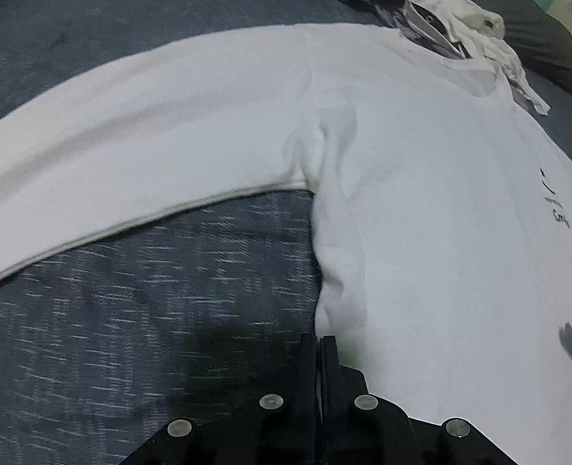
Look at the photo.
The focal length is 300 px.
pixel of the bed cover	x=122, y=320
